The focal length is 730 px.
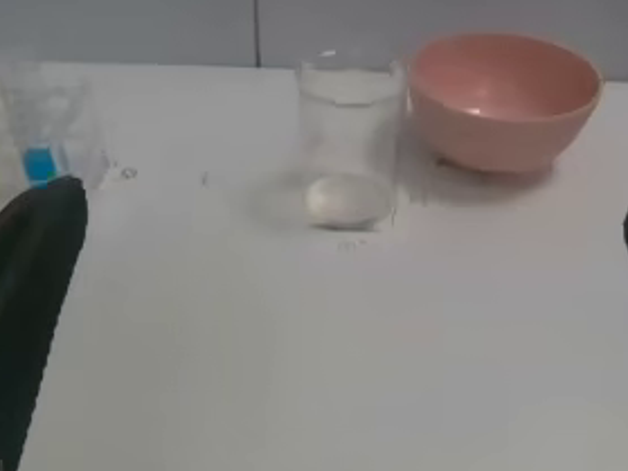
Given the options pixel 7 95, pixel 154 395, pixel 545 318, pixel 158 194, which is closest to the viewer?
pixel 154 395

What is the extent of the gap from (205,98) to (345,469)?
409 millimetres

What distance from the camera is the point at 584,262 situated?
0.513 metres

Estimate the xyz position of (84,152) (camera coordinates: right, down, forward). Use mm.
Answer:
(-172, -62, 545)

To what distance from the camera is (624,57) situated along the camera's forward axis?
2.306 feet

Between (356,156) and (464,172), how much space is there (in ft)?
0.378

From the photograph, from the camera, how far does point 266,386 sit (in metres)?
0.430

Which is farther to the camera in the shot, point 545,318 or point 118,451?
point 545,318

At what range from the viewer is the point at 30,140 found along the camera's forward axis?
1.696 feet

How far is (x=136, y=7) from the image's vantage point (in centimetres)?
69.9

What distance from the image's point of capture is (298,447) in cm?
39.7

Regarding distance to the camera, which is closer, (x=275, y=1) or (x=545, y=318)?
(x=545, y=318)

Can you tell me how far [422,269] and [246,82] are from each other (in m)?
0.300

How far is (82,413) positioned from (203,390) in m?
0.070

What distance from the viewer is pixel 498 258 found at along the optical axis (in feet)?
1.696

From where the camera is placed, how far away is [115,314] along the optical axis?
473 millimetres

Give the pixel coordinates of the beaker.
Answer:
(350, 140)

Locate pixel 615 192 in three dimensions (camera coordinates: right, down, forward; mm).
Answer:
(235, -33, 576)
